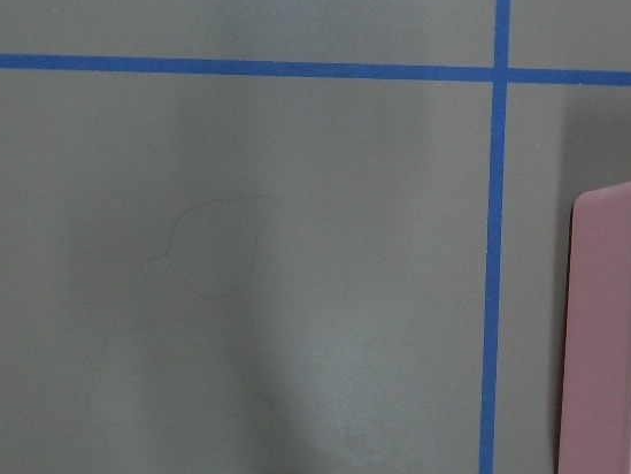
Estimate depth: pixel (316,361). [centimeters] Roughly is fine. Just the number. 38
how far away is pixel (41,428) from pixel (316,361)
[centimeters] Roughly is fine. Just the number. 20
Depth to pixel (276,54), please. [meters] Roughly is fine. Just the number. 0.37
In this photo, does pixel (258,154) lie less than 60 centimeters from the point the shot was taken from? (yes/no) yes
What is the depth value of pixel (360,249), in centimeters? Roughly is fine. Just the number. 38
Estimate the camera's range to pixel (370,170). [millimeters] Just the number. 374
